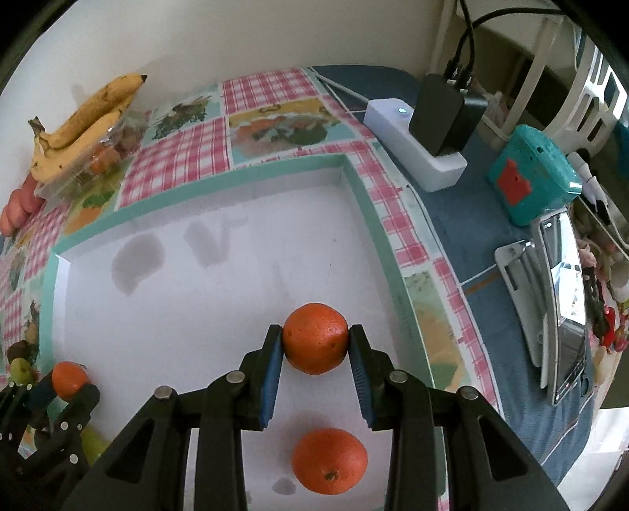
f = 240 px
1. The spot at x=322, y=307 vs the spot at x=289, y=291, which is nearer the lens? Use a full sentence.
In this photo, of the spot at x=322, y=307 and the spot at x=289, y=291, the one closer to the camera is the spot at x=322, y=307.
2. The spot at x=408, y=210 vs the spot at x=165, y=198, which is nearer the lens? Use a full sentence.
In this photo, of the spot at x=408, y=210 and the spot at x=165, y=198, the one closer to the camera is the spot at x=165, y=198.
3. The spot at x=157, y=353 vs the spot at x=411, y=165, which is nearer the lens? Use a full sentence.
In this photo, of the spot at x=157, y=353 and the spot at x=411, y=165, the one closer to the camera is the spot at x=157, y=353.
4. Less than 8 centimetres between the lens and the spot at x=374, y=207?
no
